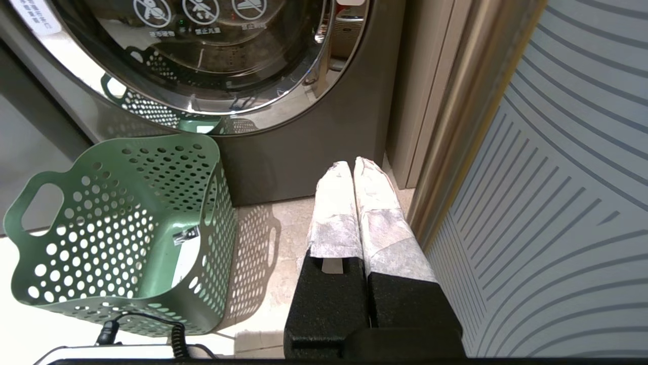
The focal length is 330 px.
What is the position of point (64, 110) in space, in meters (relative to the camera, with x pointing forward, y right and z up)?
(0.688, -0.558, 0.155)

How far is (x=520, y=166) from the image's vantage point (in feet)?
0.858

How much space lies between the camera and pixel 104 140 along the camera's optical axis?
0.707 m

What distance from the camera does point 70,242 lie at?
628 millimetres

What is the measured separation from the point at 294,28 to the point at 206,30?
0.476 ft

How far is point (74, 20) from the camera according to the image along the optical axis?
0.492 metres

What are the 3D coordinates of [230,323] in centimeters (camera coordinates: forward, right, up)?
(75.1, -22.2, -32.2)

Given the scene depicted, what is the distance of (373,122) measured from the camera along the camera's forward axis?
2.467 feet

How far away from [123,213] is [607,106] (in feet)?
2.888

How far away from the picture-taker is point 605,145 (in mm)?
185

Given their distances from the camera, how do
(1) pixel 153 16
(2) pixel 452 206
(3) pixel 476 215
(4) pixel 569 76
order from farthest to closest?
(1) pixel 153 16, (2) pixel 452 206, (3) pixel 476 215, (4) pixel 569 76

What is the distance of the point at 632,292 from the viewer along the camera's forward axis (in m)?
0.184

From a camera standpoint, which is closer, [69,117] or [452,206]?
[452,206]

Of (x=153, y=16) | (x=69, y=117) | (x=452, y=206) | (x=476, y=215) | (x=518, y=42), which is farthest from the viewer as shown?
(x=69, y=117)

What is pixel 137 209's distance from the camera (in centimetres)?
81.6

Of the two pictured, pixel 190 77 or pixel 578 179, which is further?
pixel 190 77

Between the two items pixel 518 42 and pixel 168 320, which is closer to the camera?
pixel 518 42

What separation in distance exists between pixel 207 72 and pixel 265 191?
37.2cm

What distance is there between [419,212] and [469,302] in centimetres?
12.4

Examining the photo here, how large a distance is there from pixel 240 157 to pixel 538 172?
0.638 m

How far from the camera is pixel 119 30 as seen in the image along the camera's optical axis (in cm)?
51.8

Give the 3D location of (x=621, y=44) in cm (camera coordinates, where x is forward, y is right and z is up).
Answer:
(16.9, 15.3, 7.2)

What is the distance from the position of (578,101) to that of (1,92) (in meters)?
0.871
